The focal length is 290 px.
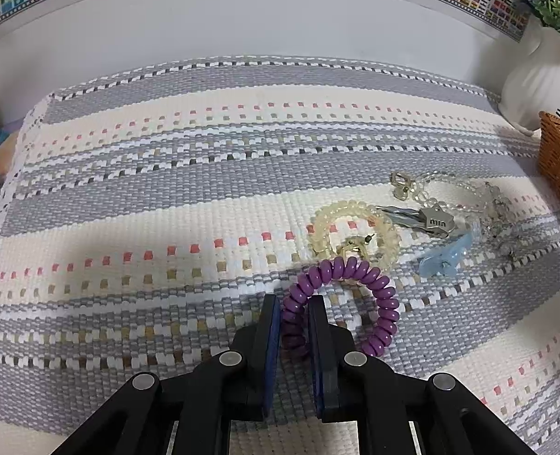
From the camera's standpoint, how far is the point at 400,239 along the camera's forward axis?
16.1cm

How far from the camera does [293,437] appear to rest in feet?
0.316

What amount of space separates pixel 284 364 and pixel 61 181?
0.643ft

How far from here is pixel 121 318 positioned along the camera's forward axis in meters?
0.120

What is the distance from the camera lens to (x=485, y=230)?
0.172 m

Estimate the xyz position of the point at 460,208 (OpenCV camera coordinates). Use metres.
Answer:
(0.134, -0.015, 0.182)

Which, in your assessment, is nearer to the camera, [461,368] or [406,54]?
[461,368]

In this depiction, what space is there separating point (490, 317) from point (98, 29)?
40.6 cm

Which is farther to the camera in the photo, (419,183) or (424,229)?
(419,183)

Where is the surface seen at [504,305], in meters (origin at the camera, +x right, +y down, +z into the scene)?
(0.143, 0.051, 0.137)

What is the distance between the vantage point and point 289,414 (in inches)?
4.02

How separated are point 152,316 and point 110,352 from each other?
0.029 metres

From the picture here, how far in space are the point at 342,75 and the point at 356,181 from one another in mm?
150

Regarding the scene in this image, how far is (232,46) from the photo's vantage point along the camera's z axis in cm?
25.3

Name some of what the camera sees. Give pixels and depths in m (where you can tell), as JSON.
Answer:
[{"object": "bead ring", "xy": [351, 208]}, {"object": "mat", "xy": [154, 190], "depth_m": 0.168}, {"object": "purple coil", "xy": [377, 288], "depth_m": 0.126}]

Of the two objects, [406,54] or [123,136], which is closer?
[123,136]

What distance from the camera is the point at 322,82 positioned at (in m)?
0.252

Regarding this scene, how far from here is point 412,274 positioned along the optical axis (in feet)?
0.481
